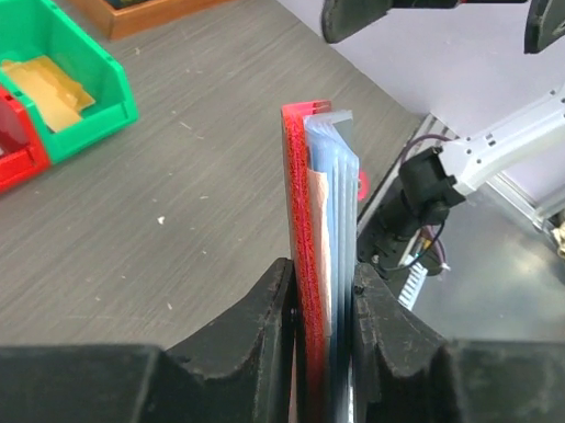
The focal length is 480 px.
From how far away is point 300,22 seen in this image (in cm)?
89.5

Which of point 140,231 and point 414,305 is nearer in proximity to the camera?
point 140,231

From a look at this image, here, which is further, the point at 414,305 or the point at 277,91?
the point at 277,91

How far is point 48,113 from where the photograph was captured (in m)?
0.56

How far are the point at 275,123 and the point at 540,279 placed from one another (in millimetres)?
535

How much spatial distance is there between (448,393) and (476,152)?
0.59m

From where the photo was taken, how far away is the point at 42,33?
0.59m

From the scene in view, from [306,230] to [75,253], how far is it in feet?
1.54

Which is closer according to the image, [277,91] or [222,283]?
[222,283]

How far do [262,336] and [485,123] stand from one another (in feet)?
2.92

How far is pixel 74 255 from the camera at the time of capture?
511mm

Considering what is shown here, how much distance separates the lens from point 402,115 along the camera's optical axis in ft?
2.89

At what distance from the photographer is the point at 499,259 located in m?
0.78

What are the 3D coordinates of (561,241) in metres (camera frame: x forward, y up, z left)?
(0.852, -0.057, -0.530)

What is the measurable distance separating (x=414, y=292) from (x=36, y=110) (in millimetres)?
516

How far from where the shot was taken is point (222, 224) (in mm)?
601

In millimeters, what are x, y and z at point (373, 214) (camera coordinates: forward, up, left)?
(708, -4, -139)

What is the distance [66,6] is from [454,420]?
2.556ft

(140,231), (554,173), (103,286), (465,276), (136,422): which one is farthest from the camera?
(554,173)

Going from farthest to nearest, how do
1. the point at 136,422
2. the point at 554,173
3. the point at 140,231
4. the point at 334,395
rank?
1. the point at 554,173
2. the point at 140,231
3. the point at 334,395
4. the point at 136,422

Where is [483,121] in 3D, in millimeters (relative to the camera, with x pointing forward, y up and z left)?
(860, 171, -379)

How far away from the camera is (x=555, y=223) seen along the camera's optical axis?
0.89 m

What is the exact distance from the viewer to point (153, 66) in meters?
0.69
